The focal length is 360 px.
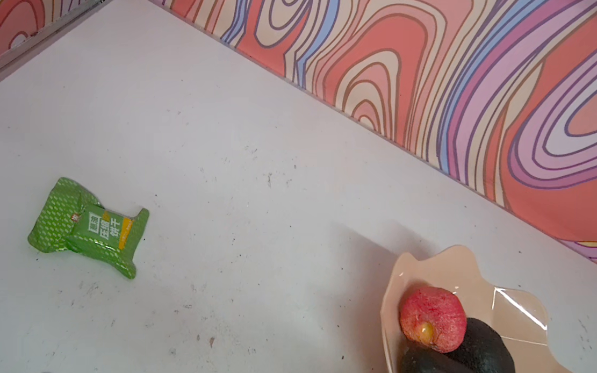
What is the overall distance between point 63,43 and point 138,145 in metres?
0.168

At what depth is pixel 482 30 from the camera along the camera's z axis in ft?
1.844

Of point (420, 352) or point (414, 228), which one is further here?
point (414, 228)

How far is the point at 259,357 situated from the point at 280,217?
153 millimetres

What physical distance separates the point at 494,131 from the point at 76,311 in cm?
64.7

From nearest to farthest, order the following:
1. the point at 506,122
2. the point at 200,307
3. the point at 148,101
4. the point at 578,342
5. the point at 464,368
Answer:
the point at 200,307
the point at 464,368
the point at 148,101
the point at 578,342
the point at 506,122

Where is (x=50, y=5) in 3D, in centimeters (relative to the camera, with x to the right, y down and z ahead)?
(-35.1, -24.1, 45.9)

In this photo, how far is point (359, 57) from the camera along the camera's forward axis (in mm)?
606

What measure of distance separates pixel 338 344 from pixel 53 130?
1.158ft

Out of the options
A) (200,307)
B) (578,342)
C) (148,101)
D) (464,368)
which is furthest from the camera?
(578,342)

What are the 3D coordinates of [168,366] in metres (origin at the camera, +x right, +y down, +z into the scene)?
(-0.105, 0.135, 0.274)

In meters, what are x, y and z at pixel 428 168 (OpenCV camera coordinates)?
(0.207, -0.028, 0.652)

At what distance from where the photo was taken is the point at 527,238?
67.7 centimetres

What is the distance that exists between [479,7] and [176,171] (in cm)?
45.8

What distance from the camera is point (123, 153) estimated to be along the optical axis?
14.29 inches

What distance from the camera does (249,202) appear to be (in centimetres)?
41.5

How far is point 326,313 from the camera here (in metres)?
0.383

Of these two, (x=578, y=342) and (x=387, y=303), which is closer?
(x=387, y=303)

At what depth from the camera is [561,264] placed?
2.229 feet

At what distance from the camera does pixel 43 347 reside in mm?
235

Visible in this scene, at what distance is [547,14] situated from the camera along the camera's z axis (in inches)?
21.26

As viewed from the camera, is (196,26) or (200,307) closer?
(200,307)

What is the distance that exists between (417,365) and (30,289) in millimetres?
342
